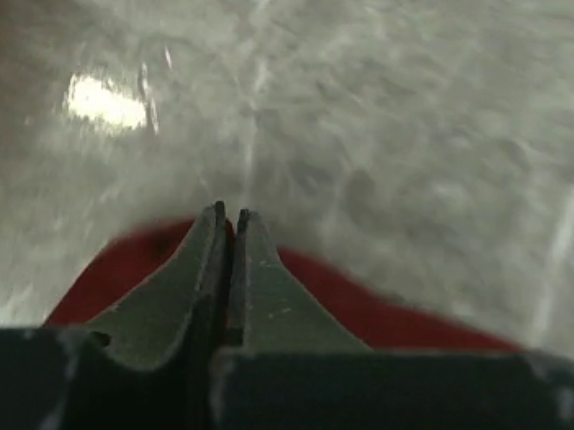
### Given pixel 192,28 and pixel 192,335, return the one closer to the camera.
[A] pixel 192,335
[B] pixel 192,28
A

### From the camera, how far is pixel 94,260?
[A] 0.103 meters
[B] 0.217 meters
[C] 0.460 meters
B

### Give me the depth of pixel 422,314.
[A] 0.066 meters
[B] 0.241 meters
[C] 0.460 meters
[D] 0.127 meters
B

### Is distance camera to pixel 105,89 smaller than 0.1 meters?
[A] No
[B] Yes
A

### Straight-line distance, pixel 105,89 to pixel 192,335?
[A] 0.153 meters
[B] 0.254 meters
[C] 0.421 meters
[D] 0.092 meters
A

